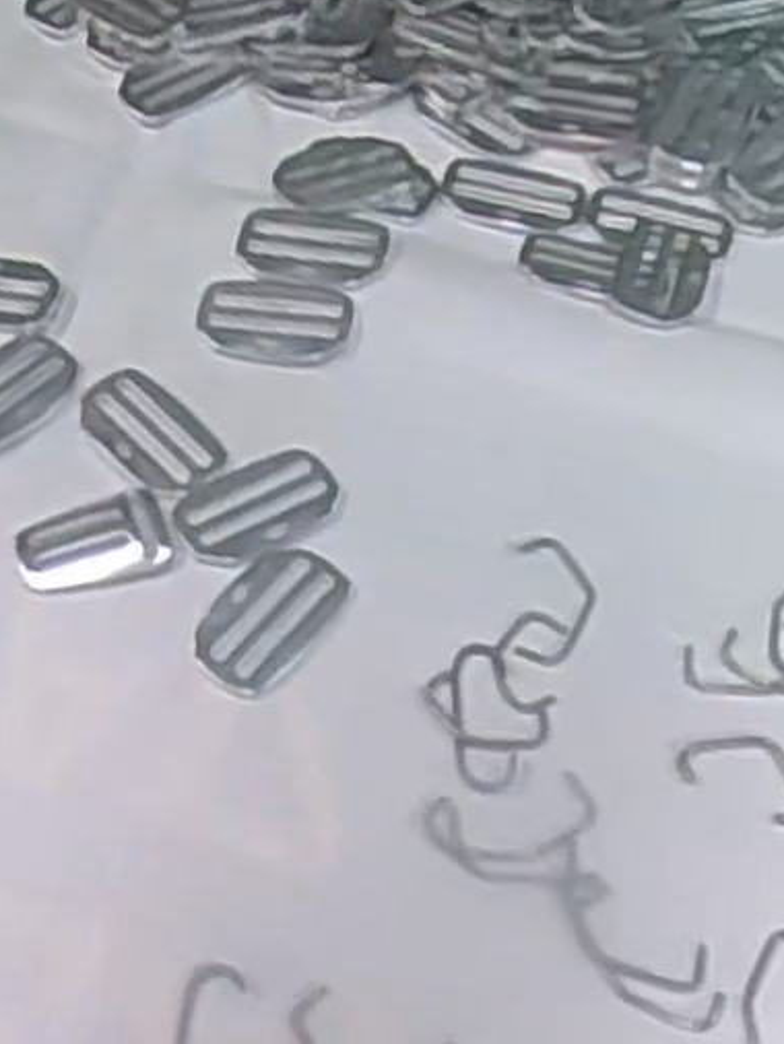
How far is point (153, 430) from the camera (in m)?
0.459
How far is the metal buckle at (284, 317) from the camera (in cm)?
48.4
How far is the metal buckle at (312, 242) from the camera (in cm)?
49.9
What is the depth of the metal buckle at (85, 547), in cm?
43.7
